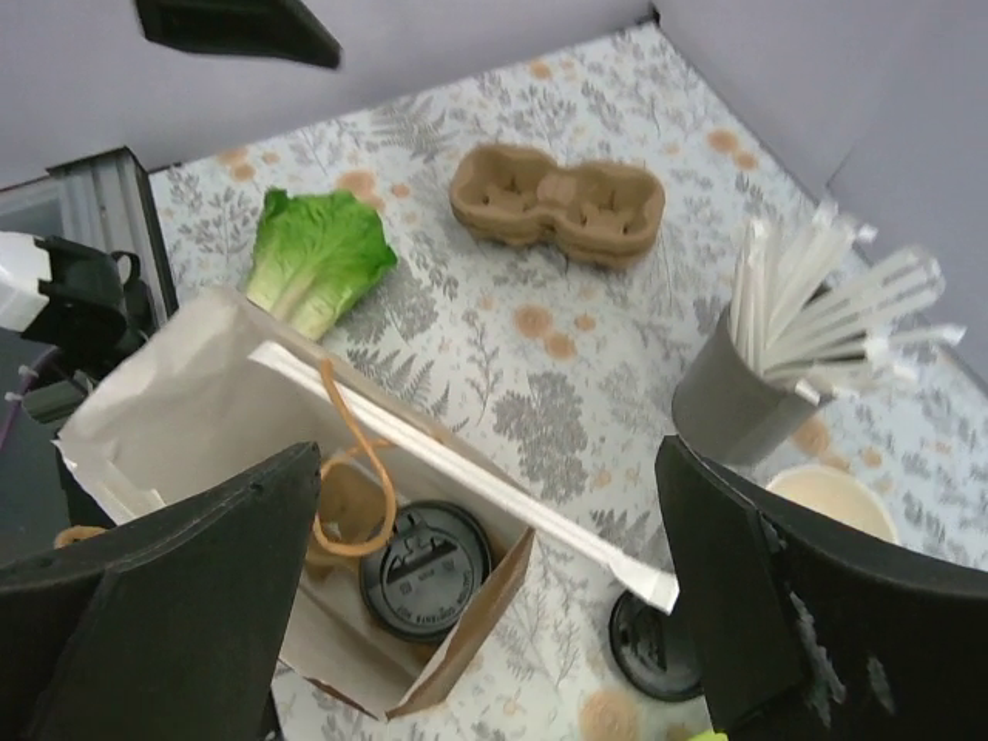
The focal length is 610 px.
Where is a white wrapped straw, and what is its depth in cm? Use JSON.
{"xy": [463, 471], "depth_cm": 27.8}
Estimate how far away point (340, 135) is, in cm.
75.8
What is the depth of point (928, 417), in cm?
57.8
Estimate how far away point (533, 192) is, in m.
0.657
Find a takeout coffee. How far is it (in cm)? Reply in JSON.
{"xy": [425, 571], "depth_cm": 38.9}
